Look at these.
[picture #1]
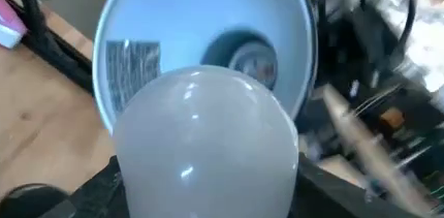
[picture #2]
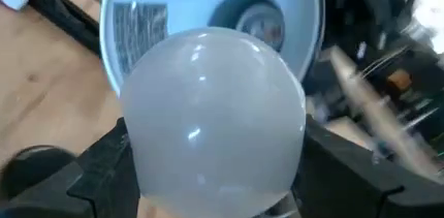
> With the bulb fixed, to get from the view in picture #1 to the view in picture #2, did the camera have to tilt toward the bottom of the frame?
yes
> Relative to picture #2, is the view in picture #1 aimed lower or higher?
higher
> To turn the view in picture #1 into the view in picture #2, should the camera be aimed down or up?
down
